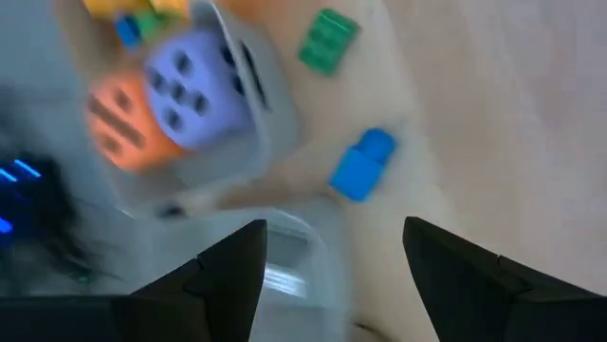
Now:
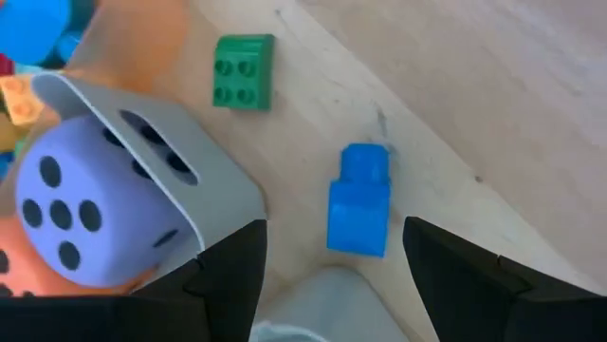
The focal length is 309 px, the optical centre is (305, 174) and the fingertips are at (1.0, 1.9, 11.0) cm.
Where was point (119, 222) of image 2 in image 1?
[218, 117]
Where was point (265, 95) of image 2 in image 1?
[333, 66]
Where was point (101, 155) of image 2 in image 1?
[218, 67]
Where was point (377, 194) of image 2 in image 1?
[374, 167]
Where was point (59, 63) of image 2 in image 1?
out of view
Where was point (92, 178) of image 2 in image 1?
[208, 79]
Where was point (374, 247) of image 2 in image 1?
[357, 195]
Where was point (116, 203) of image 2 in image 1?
[219, 104]
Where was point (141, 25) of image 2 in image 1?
out of view
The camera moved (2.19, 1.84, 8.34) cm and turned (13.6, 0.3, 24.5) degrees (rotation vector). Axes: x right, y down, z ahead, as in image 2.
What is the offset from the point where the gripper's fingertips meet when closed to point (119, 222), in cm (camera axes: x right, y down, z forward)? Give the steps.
In image 1: (218, 117)
Lens distortion: small
Corrected for the turn = (218, 117) rotated by (-13.6, -0.3, -24.5) degrees = (216, 230)
Shift in x = 216 - 119 = 97 px
Pixels from centre = 216 - 305 = -89 px
Depth = (focal length × move right - pixels from centre × move ahead) / shift = (309 × 2.19 - (-89) × 8.34) / 97 = (676.71 - (-742.26)) / 97 = 1418.97 / 97 = 14.6 cm
Right of the camera = (x - centre x) × depth / focal length = (119 - 305) × 14.6 / 309 = -8.8 cm
Down from the camera = (y - centre y) × depth / focal length = (222 - 174) × 14.6 / 309 = 2.3 cm
From the fingertips = (right, down, depth) - fingertips = (-8.8, 2.3, 14.6) - (1.0, 1.9, 11.0) = (-9.8, 0.4, 3.6) cm
Between the fingers? no
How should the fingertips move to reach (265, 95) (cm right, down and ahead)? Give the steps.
In image 1: (333, 66)
Lens distortion: small
Corrected for the turn = (333, 66) rotated by (-13.6, -0.3, -24.5) degrees = (300, 140)
Shift in y = 140 - 95 = 45 px
Pixels from centre = 140 - 174 = -34 px
Depth = (focal length × move down - pixels from centre × move ahead) / shift = (309 × 1.84 - (-34) × 8.34) / 45 = (568.56 - (-283.56)) / 45 = 852.12 / 45 = 18.9 cm
Right of the camera = (x - centre x) × depth / focal length = (265 - 305) × 18.9 / 309 = -2.4 cm
Down from the camera = (y - centre y) × depth / focal length = (95 - 174) × 18.9 / 309 = -4.8 cm
From the fingertips = (right, down, depth) - fingertips = (-2.4, -4.8, 18.9) - (1.0, 1.9, 11.0) = (-3.4, -6.7, 7.9) cm
Between the fingers? no
